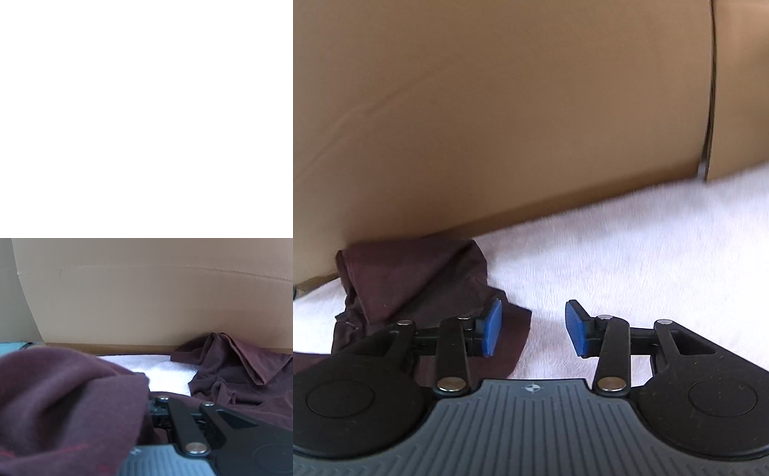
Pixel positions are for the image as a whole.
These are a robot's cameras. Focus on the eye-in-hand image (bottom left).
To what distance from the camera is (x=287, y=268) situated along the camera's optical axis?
21.4 cm

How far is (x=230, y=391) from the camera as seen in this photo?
0.250 meters

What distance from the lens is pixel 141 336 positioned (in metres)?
0.308

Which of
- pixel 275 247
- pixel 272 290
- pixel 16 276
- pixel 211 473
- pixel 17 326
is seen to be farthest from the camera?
pixel 17 326

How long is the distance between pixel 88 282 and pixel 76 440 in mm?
225

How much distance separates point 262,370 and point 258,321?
7.6cm

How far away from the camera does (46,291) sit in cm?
25.4

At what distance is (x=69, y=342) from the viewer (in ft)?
1.044

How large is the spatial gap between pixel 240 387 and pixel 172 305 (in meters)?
0.149

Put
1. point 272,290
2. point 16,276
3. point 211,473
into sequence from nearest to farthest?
1. point 211,473
2. point 272,290
3. point 16,276

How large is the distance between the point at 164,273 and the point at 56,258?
0.461ft

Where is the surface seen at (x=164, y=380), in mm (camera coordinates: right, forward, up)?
(27, 299, -35)

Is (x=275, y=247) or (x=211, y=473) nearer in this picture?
(x=211, y=473)

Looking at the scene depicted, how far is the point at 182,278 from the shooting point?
239mm

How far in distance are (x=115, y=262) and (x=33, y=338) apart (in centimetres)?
25.3

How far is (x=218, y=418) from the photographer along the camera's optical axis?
0.270 feet

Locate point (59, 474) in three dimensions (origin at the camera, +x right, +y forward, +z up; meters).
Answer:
(-0.024, 0.048, -0.035)

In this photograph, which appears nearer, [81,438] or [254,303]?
[81,438]

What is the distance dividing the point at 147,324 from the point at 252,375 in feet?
0.553

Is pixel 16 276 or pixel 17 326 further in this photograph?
pixel 17 326

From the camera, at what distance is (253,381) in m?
0.258

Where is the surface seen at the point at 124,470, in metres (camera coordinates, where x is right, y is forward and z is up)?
(-0.006, 0.054, -0.034)

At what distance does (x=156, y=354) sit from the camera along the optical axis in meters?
0.338
